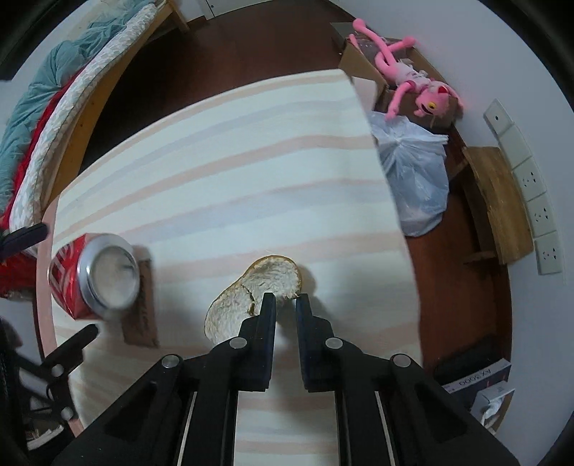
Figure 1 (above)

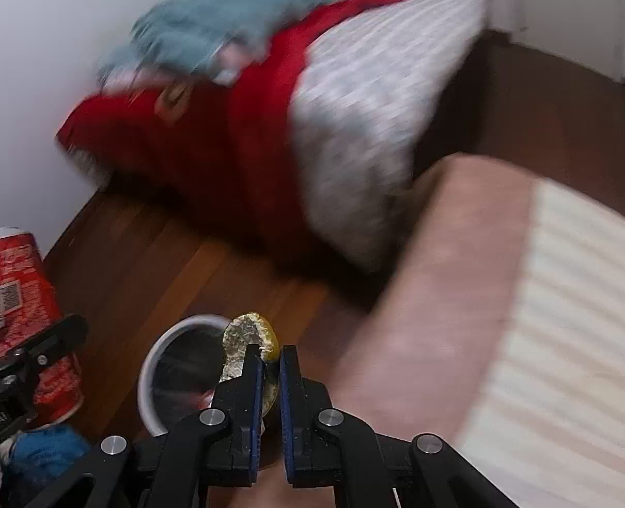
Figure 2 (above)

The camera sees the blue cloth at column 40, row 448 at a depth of 46.5 centimeters.
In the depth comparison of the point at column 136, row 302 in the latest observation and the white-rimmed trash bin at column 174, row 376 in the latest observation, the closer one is the white-rimmed trash bin at column 174, row 376 in the latest observation.
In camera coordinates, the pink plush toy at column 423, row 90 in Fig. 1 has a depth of 36.9 centimeters.
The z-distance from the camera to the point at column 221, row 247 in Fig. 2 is 100.2 centimeters.
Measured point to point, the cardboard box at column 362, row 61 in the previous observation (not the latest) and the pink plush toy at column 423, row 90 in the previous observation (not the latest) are 22.2 centimeters apart.
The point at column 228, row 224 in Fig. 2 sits 89.0 centimeters from the camera.
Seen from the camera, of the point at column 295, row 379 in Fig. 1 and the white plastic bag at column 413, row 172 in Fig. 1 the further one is the white plastic bag at column 413, row 172 in Fig. 1.
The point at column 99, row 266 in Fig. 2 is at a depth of 111.7 centimeters.
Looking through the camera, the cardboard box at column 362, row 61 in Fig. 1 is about 46.6 centimeters away.
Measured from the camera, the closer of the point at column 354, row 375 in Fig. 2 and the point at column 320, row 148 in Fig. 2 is the point at column 354, row 375 in Fig. 2.
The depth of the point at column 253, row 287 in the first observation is 13.0 centimeters.
